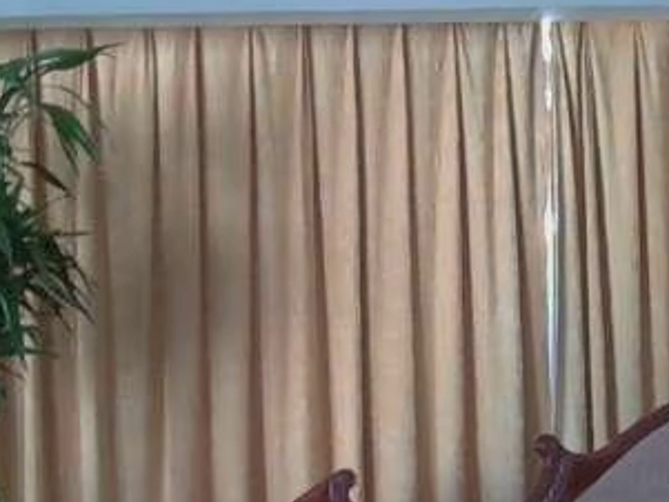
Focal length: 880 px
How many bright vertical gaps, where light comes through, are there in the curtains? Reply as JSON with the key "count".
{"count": 1}
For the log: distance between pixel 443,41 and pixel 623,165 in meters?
Straight line: 0.7 metres.
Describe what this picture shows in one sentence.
Closed tan-gold pleated curtains hang across the view, with green leaves at the left and carved dark wood furniture tops at the bottom right.
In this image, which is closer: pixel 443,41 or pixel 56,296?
Pixel 56,296 is in front.
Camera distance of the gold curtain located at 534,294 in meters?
Its depth is about 2.9 metres.
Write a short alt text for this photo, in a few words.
Pleated curtains behind a plant and carved wood
